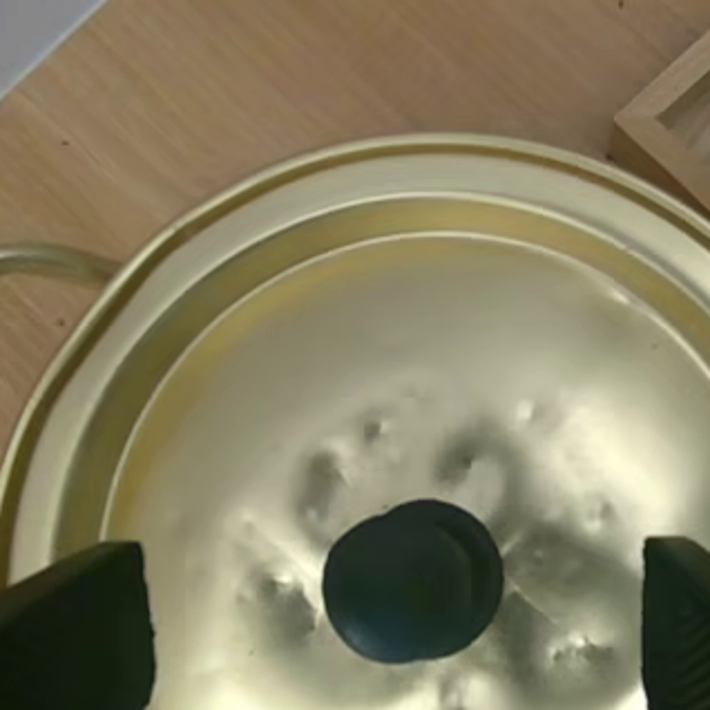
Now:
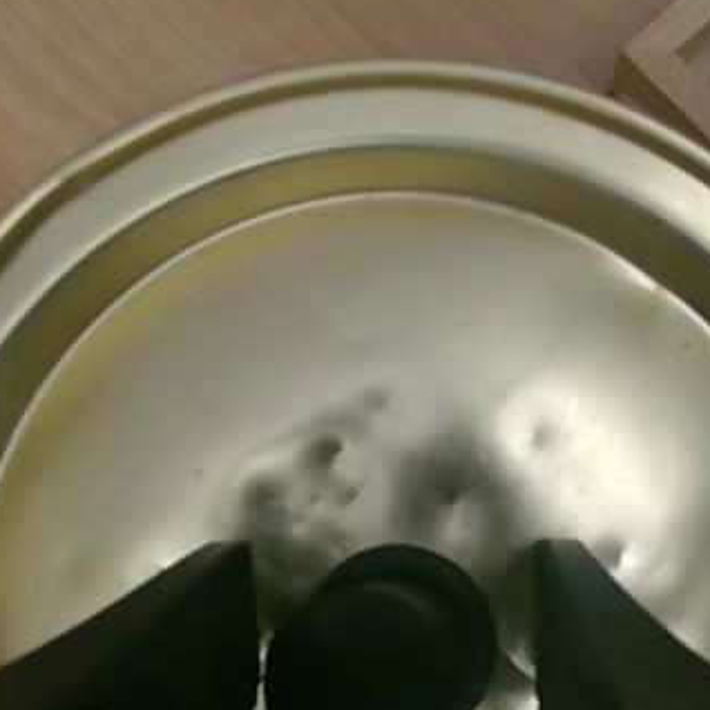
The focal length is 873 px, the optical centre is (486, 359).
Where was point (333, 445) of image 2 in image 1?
[377, 425]
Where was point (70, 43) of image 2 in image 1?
[168, 131]
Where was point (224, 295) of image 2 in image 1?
[292, 318]
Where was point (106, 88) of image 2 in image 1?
[196, 165]
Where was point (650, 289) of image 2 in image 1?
[625, 303]
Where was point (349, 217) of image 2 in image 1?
[388, 255]
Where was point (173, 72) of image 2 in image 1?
[250, 151]
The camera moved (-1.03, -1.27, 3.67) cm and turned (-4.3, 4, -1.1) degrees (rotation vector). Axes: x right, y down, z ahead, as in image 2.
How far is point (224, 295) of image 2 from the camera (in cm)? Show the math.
Same point in image 1: (292, 318)
Lens distortion: small
Without the rotation = (292, 318) rotated by (4.3, -4, 1.1) degrees = (227, 246)
Parallax in y = 246 - 295 = -49 px
Pixels from centre = 246 - 359 = -113 px
Depth = (focal length · move down - pixels from centre · move ahead) / parallax = (873 · (-1.27) - (-113) · 3.67) / (-49) = (-1108.71 - (-414.71)) / (-49) = -694 / (-49) = 14.2 cm
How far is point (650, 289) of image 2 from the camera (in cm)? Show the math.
Same point in image 1: (625, 303)
Lens distortion: small
Without the rotation = (625, 303) rotated by (4.3, -4, 1.1) degrees = (566, 240)
Parallax in x = 566 - 650 = -84 px
Pixels from centre = 566 - 486 = 80 px
Depth = (focal length · move right - pixels from centre · move ahead) / parallax = (873 · (-1.03) - 80 · 3.67) / (-84) = (-899.19 - 293.6) / (-84) = -1192.79 / (-84) = 14.2 cm
